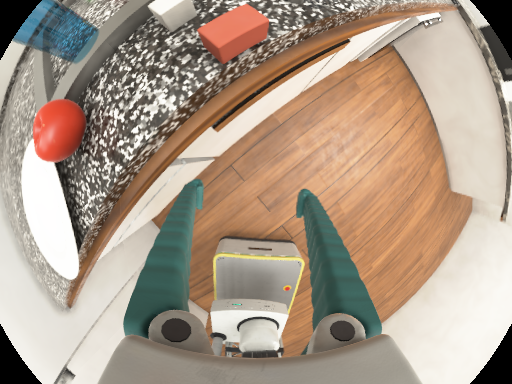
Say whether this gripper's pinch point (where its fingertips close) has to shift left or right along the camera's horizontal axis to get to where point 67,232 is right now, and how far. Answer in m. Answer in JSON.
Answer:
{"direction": "left", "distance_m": 0.260}

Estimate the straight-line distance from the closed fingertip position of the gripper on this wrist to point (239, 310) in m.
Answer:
0.610

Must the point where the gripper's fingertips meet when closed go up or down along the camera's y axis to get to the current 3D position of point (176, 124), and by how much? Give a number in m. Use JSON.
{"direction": "up", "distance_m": 0.080}

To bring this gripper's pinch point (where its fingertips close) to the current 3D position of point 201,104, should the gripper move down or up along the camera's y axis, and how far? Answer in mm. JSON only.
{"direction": "up", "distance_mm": 102}

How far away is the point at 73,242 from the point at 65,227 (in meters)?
0.026

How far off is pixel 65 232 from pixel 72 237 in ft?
0.082

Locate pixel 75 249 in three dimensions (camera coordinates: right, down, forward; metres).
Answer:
(-0.258, 0.082, 0.140)

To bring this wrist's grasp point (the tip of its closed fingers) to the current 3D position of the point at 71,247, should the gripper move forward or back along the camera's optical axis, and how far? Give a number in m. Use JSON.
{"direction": "back", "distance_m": 0.162}

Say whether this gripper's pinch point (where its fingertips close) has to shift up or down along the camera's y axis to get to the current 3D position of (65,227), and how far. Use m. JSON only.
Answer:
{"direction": "down", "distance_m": 0.042}

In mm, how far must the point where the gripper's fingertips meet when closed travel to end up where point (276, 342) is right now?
682

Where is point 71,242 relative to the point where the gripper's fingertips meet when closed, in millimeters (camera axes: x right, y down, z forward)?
(-256, 64, -164)

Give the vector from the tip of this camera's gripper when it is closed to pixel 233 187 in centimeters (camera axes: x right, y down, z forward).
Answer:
(-13.2, -3.7, 77.8)

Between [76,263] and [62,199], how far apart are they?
0.340ft

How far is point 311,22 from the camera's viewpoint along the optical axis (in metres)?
0.114

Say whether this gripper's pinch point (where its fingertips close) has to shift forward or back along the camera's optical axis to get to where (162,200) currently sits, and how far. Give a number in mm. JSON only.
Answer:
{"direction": "forward", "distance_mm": 431}

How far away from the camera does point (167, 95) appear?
0.128 meters

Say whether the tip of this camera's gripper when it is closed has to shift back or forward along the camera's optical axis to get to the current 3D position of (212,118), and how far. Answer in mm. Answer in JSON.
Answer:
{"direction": "back", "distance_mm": 118}

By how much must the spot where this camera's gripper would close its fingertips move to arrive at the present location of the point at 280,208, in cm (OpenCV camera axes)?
(16.9, 9.9, 81.8)

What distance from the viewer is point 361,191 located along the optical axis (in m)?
1.121

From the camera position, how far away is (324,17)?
112mm
